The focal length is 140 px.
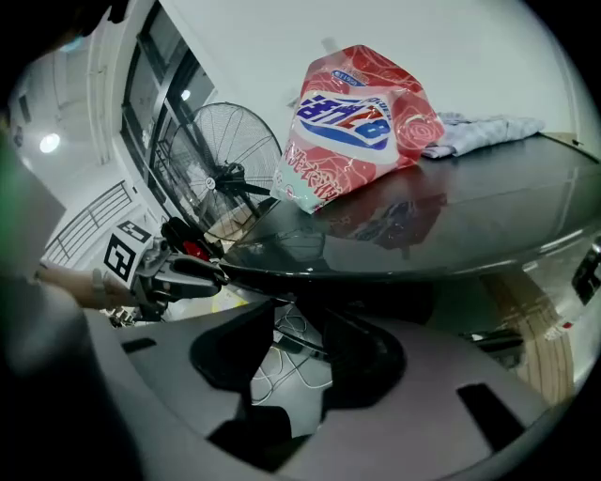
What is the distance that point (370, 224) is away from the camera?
109 millimetres

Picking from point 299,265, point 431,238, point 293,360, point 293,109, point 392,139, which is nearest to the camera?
point 431,238

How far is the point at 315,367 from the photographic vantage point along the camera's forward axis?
0.664 metres

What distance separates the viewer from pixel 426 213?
0.078m

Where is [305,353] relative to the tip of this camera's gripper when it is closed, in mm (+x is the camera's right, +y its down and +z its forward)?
(45, 682, 636)

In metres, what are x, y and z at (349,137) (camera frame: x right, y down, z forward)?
(0.056, -0.110, 0.134)

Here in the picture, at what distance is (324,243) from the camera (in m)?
0.118

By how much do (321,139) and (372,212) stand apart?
0.106 meters

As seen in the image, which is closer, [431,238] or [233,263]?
[431,238]

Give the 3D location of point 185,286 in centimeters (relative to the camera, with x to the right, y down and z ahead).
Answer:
(-16.8, 7.3, 17.0)

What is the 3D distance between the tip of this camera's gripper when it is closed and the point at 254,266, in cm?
5.5

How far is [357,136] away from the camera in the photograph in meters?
0.131

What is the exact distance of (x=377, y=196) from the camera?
0.430ft

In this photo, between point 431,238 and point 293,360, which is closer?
point 431,238

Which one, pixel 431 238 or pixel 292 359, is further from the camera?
pixel 292 359

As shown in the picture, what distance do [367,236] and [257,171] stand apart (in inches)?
28.01

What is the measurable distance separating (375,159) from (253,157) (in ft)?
2.145

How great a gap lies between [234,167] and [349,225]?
0.776 m

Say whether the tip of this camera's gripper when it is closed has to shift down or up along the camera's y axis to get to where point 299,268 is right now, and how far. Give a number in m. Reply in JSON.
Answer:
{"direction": "up", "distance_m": 0.028}

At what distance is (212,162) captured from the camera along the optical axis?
0.625 metres

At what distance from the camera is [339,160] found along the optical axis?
0.145 meters

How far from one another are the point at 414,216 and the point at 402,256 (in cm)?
3.8

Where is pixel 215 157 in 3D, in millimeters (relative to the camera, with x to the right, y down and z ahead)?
(-442, -417, 625)

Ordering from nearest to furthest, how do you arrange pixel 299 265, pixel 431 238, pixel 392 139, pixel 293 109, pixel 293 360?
1. pixel 431 238
2. pixel 299 265
3. pixel 392 139
4. pixel 293 109
5. pixel 293 360

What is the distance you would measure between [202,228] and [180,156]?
145.1 cm

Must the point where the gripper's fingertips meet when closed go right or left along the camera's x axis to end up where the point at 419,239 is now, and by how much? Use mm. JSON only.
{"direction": "right", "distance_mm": 76}

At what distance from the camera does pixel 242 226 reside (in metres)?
1.223
